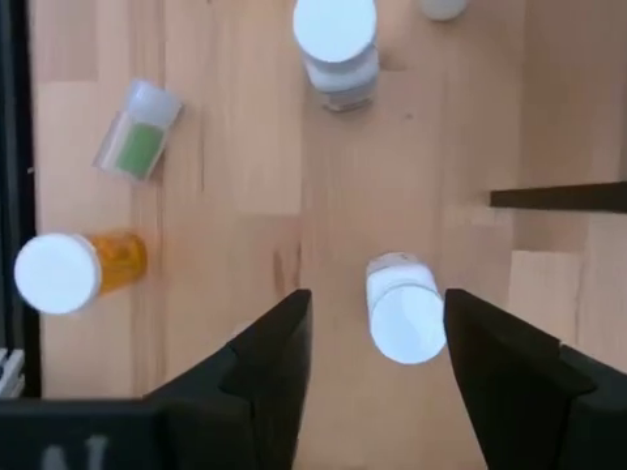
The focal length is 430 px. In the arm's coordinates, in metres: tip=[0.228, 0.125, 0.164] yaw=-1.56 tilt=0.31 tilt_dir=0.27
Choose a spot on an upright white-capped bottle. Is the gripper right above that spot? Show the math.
Upright white-capped bottle: pixel (405, 310)
Spot straight below the gripper: (378, 247)
Gap right in the image ≈ 0.013 m
Gap up in the image ≈ -0.023 m
Image right, in the arm's axes = (cos(yaw), sin(yaw)) = (cos(-1.56), sin(-1.56)) = (0.011, -1.000)
Image up, in the arm's axes = (-sin(yaw), cos(yaw)) = (1.000, 0.011)
Move = gap right × image right + gap up × image up = 0.013 × (0.011, -1.000) + (-0.023) × (1.000, 0.011) = (-0.023, -0.013) m
Goal = tip + move = (0.228, 0.125) + (-0.023, -0.013) = (0.205, 0.112) m
Distance to move = √((-0.023)² + (-0.013)²) = 0.026 m
Lined up (within 0.02 m)? 0.026 ≥ 0.02, so no
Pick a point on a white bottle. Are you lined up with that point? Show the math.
White bottle: pixel (337, 47)
Spot straight below the gripper: (378, 247)
Gap right in the image ≈ -0.020 m
Gap up in the image ≈ 0.100 m
Image right, in the arm's axes = (cos(yaw), sin(yaw)) = (cos(-1.56), sin(-1.56)) = (0.011, -1.000)
Image up, in the arm's axes = (-sin(yaw), cos(yaw)) = (1.000, 0.011)
Move = gap right × image right + gap up × image up = -0.020 × (0.011, -1.000) + 0.100 × (1.000, 0.011) = (0.100, 0.021) m
Goal = tip + move = (0.228, 0.125) + (0.100, 0.021) = (0.328, 0.146) m
Distance to move = √(0.100² + 0.021²) = 0.102 m
Lined up (within 0.02 m)? 0.102 ≥ 0.02, so no
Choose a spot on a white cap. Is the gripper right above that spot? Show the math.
White cap: pixel (72, 272)
Spot straight below the gripper: (378, 247)
Gap right in the image ≈ -0.164 m
Gap up in the image ≈ -0.008 m
Image right, in the arm's axes = (cos(yaw), sin(yaw)) = (cos(-1.56), sin(-1.56)) = (0.011, -1.000)
Image up, in the arm's axes = (-sin(yaw), cos(yaw)) = (1.000, 0.011)
Move = gap right × image right + gap up × image up = -0.164 × (0.011, -1.000) + (-0.008) × (1.000, 0.011) = (-0.010, 0.164) m
Goal = tip + move = (0.228, 0.125) + (-0.010, 0.164) = (0.218, 0.289) m
Distance to move = √((-0.010)² + 0.164²) = 0.164 m
Lined up (within 0.02 m)? 0.164 ≥ 0.02, so no
